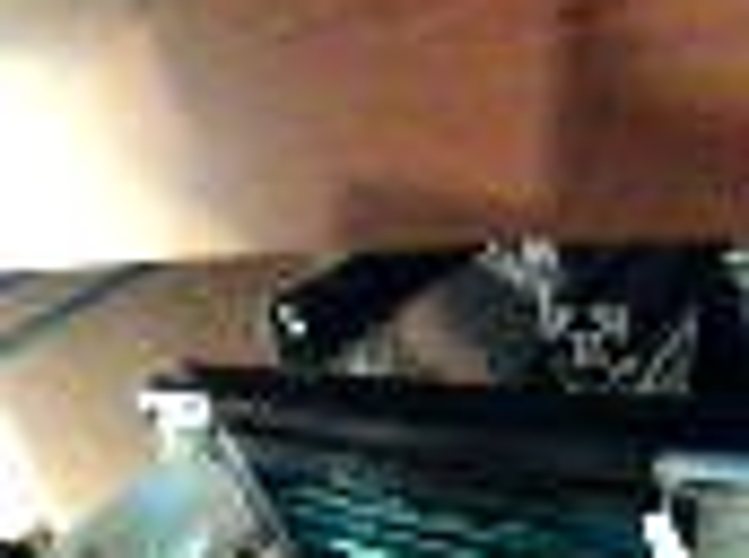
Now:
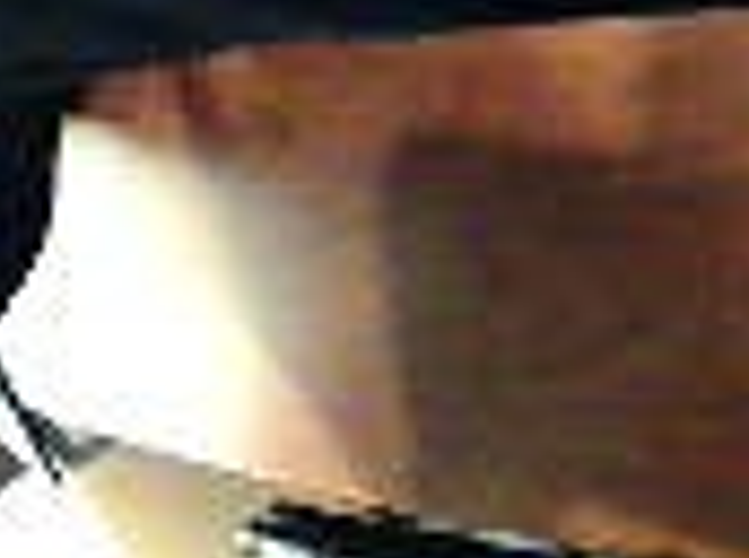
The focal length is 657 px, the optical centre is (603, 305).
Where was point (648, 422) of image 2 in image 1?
[595, 30]
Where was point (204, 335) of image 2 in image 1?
[109, 82]
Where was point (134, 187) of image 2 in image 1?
out of view
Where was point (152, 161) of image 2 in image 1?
out of view
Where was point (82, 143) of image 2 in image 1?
out of view
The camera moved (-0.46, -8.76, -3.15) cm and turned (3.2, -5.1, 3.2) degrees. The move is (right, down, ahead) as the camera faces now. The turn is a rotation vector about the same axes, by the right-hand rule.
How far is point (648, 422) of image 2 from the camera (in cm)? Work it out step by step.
Same point in image 1: (595, 30)
Lens distortion: too large to triangulate
Estimated depth ~ 18.0 cm
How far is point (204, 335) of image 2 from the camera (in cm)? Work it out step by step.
Same point in image 1: (109, 82)
Lens distortion: too large to triangulate
Estimated depth ~ 29.3 cm
